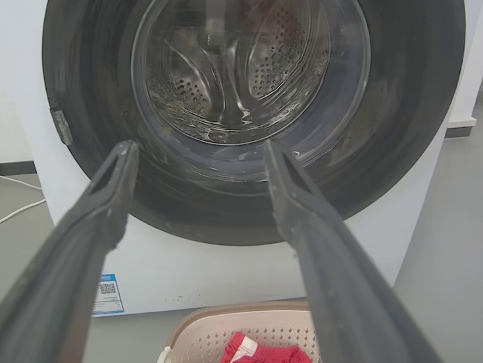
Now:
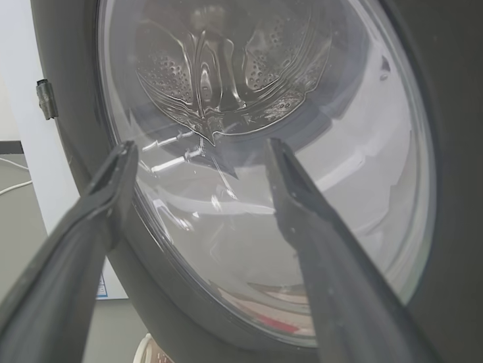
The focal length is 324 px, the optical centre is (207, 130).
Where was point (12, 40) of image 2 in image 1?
[22, 66]
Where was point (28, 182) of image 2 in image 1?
[42, 201]
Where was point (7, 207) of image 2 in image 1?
[21, 227]
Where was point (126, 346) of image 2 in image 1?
[146, 361]
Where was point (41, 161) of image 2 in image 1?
[54, 181]
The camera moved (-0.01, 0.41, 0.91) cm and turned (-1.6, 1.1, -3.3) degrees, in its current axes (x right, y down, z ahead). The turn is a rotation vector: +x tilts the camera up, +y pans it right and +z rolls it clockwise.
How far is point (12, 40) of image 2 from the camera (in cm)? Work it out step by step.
In image 1: (22, 66)
Lens distortion: small
With the camera's turn undone = (22, 66) rotated by (1.6, -1.1, 3.3) degrees = (17, 45)
Shift in x = 17 - 12 = 5 px, too small to triangulate
Depth by eye ~ 37.6 cm
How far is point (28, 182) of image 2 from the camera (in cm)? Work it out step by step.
In image 1: (42, 201)
Lens distortion: small
With the camera's turn undone = (42, 201) rotated by (1.6, -1.1, 3.3) degrees = (31, 182)
Shift in x = 31 - 28 = 3 px, too small to triangulate
Depth by eye ~ 98.0 cm
